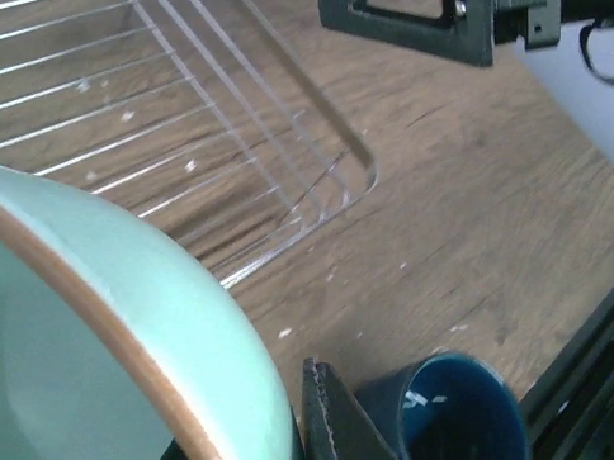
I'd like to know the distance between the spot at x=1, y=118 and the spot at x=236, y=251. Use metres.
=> 0.203
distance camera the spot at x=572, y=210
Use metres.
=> 0.544
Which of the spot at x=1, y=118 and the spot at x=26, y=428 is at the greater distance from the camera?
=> spot at x=1, y=118
